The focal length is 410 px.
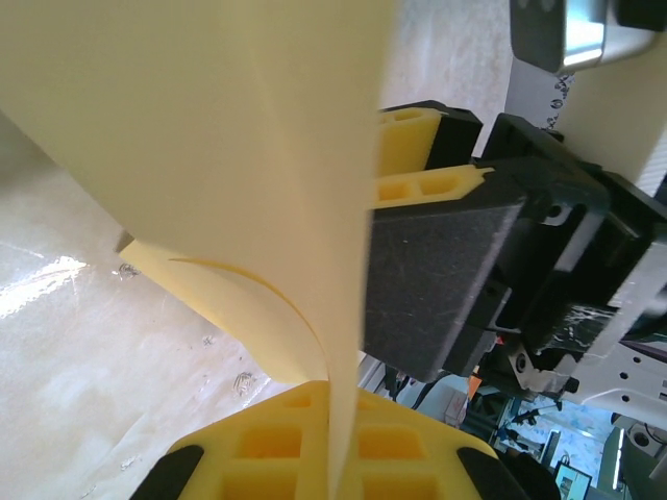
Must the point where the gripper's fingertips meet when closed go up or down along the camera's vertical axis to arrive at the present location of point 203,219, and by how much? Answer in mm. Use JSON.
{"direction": "up", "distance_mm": 43}

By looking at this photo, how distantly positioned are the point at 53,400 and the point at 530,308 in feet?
0.47

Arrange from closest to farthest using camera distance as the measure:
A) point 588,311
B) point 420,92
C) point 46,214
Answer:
1. point 588,311
2. point 46,214
3. point 420,92

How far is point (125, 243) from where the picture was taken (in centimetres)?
13.4

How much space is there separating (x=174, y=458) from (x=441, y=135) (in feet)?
0.41

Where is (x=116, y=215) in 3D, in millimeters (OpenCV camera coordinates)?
(-64, -12, 123)

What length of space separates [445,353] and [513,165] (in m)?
0.05

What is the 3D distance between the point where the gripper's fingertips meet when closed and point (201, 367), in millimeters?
105

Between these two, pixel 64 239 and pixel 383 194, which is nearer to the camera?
pixel 383 194

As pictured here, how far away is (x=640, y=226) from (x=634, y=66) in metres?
0.05

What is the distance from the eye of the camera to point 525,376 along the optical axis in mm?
110

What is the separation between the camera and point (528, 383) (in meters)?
0.11

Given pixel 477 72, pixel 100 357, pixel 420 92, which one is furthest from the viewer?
pixel 477 72

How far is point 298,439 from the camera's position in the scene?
0.07 meters

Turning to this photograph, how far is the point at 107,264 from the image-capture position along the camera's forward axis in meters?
0.13

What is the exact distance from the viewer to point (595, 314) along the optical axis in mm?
91

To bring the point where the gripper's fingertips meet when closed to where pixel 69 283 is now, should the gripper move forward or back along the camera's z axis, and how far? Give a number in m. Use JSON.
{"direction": "forward", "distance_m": 0.028}

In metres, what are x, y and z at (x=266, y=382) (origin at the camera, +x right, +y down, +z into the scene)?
(-0.034, 0.072, 0.229)

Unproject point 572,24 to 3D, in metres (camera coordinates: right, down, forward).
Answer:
(0.059, -0.055, 0.097)

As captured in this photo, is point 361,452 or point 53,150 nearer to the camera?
point 361,452

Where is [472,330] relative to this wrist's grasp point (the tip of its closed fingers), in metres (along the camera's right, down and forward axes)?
(0.036, -0.015, 0.010)

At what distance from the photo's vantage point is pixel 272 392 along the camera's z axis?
0.24 meters

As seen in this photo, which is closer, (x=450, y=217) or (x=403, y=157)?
(x=450, y=217)

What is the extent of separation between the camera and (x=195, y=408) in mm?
186

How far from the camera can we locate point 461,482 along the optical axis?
0.06 m

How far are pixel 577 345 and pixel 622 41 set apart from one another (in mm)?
74

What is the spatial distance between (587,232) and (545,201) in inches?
0.49
